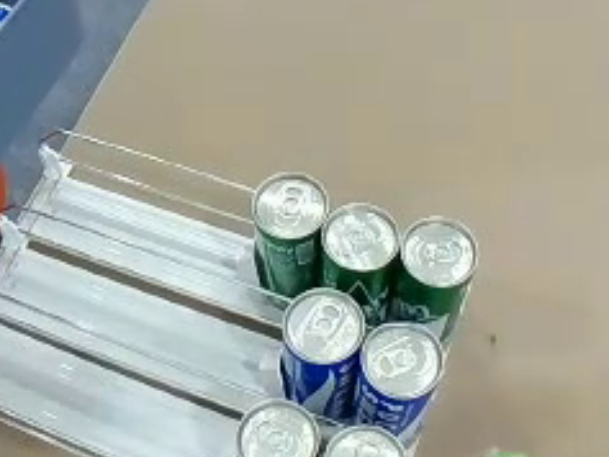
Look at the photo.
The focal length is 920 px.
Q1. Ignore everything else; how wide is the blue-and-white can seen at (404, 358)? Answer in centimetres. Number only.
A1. 4.8

